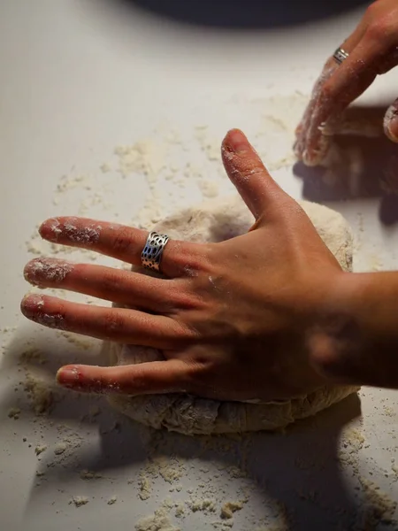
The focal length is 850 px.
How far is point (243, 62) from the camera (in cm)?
62.0
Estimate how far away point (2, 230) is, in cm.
55.2
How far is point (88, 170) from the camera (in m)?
0.573
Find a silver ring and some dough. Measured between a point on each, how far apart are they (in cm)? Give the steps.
Silver ring: at (153, 250), depth ≈ 46.6 cm
Dough: at (218, 411), depth ≈ 45.4 cm
Offset in the image plane ≈ 9.2 cm
Depth offset = 46.6 - 45.4 = 1.2 cm
Total distance = sqrt(offset in the image plane^2 + depth offset^2) = sqrt(9.2^2 + 1.2^2) = 9.3 cm
